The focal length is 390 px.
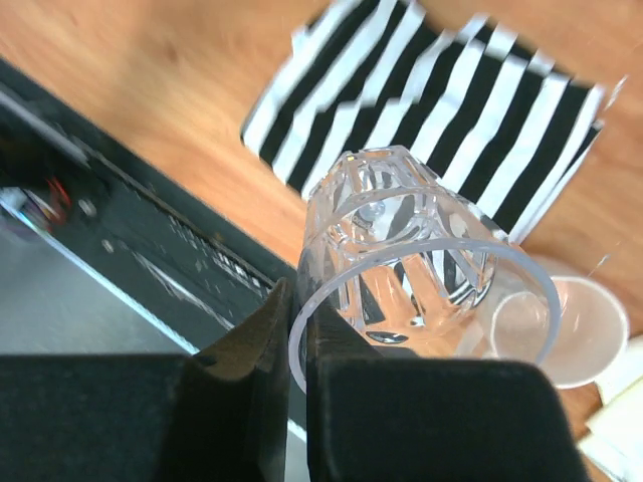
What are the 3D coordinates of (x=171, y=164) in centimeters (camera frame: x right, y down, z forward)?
(-16.4, -8.3, 43.3)

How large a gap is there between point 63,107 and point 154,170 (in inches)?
5.41

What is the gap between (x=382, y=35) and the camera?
1.126 ft

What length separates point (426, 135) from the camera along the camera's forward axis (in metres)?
0.35

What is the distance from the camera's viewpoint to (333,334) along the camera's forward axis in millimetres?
91

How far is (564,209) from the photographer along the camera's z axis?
348 millimetres

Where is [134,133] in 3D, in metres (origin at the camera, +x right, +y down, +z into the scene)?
(-0.208, -0.119, 0.438)

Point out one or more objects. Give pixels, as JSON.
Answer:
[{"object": "faceted clear tumbler", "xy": [402, 252]}]

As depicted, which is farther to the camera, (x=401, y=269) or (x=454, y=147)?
(x=454, y=147)

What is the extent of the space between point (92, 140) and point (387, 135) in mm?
343

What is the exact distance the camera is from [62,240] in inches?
19.01

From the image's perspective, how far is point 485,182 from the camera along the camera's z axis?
0.35 meters

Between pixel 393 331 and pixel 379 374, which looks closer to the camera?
pixel 379 374

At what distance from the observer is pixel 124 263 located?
46.7cm

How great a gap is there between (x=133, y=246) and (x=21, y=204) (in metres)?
0.17

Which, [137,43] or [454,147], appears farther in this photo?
[137,43]

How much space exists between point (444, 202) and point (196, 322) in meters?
0.40

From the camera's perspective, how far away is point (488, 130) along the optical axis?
13.25 inches
